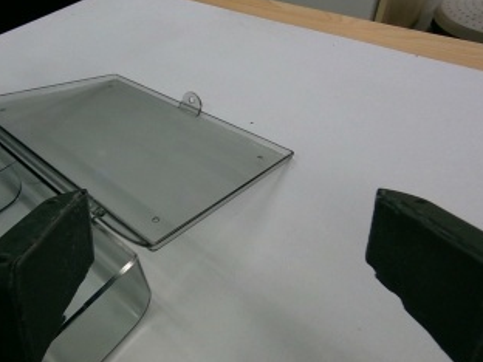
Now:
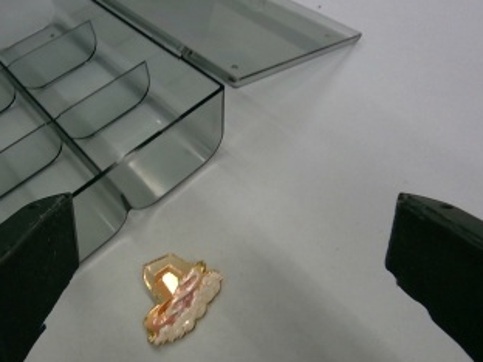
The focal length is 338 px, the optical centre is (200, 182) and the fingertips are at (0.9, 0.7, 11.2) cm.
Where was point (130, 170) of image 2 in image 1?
out of view
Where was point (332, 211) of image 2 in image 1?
out of view
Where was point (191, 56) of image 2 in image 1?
[103, 219]
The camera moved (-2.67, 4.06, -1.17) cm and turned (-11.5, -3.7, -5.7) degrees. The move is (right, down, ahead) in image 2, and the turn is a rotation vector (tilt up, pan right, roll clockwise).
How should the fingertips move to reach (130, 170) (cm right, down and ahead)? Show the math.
Match in image 1: out of view, so can't triangulate
Depth by eye ≈ 13.4 cm
Right of the camera = (x - centre x) · depth / focal length = (130 - 200) · 13.4 / 338 = -2.8 cm
Down from the camera = (y - centre y) · depth / focal length = (170 - 182) · 13.4 / 338 = -0.5 cm
Offset = (right, down, depth) - fingertips = (-2.8, -0.5, 13.4) - (0.9, 0.7, 11.2) = (-3.7, -1.2, 2.2) cm
If I closed now, would that point be between the fingertips? no
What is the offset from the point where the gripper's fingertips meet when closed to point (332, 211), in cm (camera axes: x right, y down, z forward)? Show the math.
Match in image 1: out of view, so can't triangulate
Depth by eye ≈ 15.6 cm
Right of the camera = (x - centre x) · depth / focal length = (332 - 200) · 15.6 / 338 = 6.1 cm
Down from the camera = (y - centre y) · depth / focal length = (211 - 182) · 15.6 / 338 = 1.3 cm
Offset = (right, down, depth) - fingertips = (6.1, 1.3, 15.6) - (0.9, 0.7, 11.2) = (5.2, 0.6, 4.4) cm
If I closed now, would that point be between the fingertips? no
